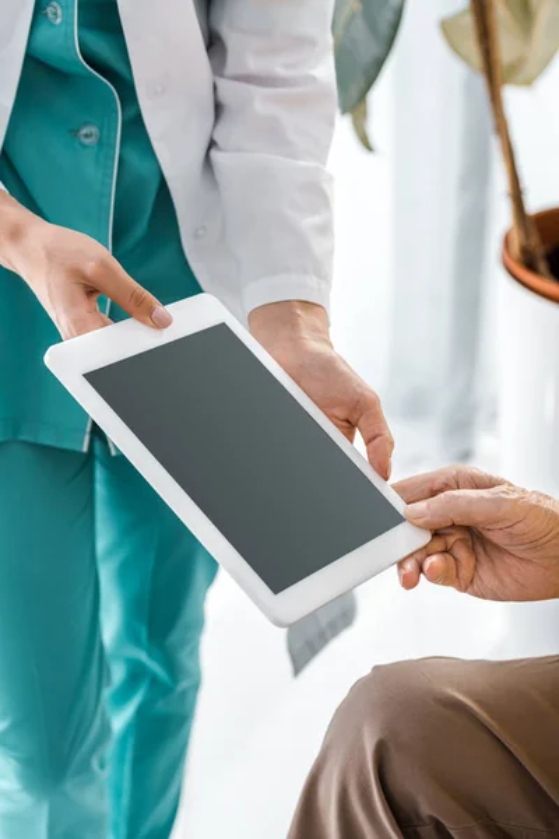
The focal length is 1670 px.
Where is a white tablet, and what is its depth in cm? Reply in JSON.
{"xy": [241, 455], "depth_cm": 107.2}
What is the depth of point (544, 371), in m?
1.529
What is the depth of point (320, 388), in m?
1.153
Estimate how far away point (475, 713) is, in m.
1.057
